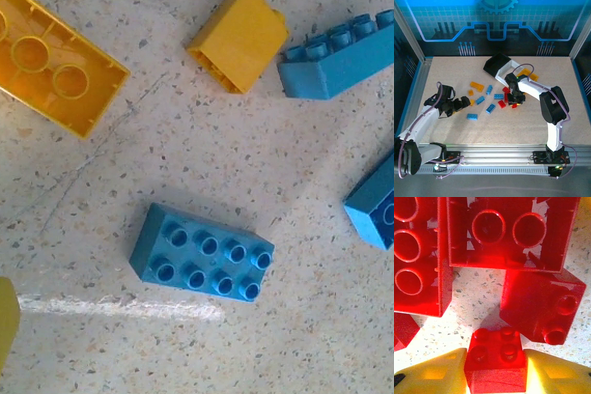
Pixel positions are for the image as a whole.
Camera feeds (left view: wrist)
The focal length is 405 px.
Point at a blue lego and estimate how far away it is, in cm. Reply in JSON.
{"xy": [201, 253], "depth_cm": 18.6}
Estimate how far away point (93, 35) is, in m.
0.167
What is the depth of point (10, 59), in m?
0.138
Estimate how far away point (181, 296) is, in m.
0.207
